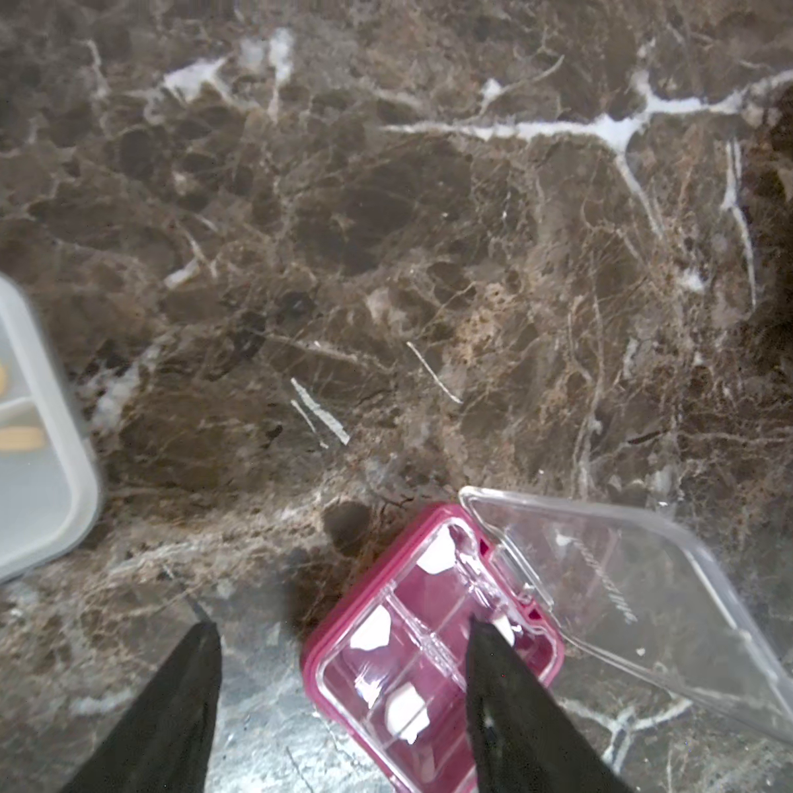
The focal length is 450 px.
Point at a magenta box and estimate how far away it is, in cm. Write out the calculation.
Pixel: (384, 653)
Edges: (361, 744), (513, 576)
Apparent size = sqrt((513 - 361)^2 + (744 - 576)^2) = 227 px
Actual size ≈ 6.5 cm
Depth = focal length * actual size / apparent size = 450 * 6.5 / 227 = 12.9 cm
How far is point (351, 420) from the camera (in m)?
0.144
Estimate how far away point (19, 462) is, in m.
0.103
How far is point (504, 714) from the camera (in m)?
0.074
